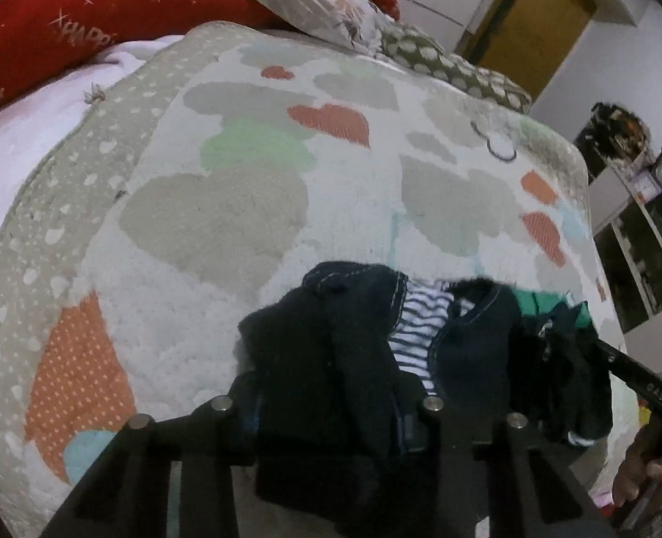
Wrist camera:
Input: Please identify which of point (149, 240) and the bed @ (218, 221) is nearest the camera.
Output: point (149, 240)
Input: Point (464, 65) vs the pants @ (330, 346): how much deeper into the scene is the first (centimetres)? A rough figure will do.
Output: about 40 centimeters
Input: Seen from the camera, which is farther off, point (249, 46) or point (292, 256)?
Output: point (249, 46)
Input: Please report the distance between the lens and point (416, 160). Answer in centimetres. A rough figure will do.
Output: about 27 centimeters
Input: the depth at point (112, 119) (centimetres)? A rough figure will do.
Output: about 18 centimeters
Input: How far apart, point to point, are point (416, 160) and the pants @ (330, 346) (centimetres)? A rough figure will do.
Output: about 24 centimeters
